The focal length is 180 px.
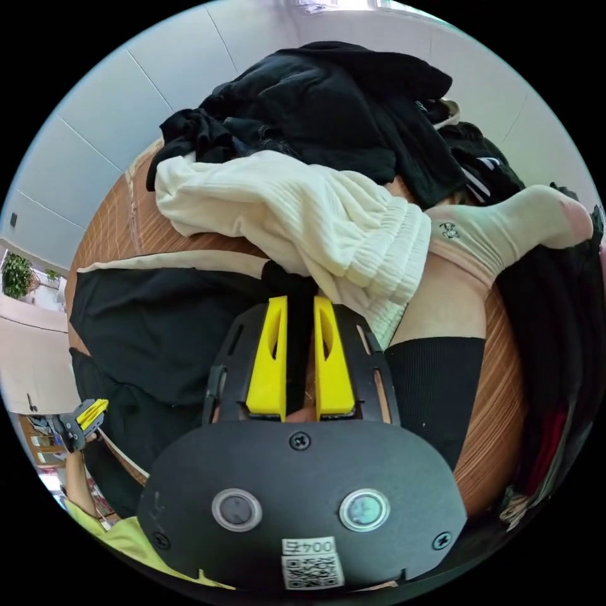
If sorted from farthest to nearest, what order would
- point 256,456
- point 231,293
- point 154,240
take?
point 154,240, point 231,293, point 256,456

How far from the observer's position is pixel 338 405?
6.0cm

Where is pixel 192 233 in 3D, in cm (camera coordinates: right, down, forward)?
(-18.0, -12.0, 23.6)

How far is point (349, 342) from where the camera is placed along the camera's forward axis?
8.5cm

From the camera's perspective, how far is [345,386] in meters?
0.066

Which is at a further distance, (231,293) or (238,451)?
(231,293)

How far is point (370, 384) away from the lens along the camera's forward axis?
0.067 meters

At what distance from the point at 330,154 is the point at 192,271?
26.3 cm

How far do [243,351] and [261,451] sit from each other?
0.047 metres

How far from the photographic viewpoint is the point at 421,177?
8.01 inches

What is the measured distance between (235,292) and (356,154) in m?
0.263

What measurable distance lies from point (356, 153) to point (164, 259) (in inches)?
13.04

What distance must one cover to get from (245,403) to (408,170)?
345 mm

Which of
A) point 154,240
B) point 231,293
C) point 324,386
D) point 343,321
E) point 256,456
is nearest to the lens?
point 256,456

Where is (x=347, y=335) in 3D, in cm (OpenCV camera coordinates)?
(2.2, 1.4, 8.9)

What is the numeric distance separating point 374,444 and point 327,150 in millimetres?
337

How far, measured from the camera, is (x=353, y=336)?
8.8 centimetres

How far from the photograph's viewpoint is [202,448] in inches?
1.57

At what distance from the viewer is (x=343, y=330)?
0.302ft

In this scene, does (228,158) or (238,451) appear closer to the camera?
(238,451)

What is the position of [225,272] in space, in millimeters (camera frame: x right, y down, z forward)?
(-91, -42, 191)

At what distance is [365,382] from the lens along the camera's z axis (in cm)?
6.7

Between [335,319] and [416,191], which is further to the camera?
[416,191]
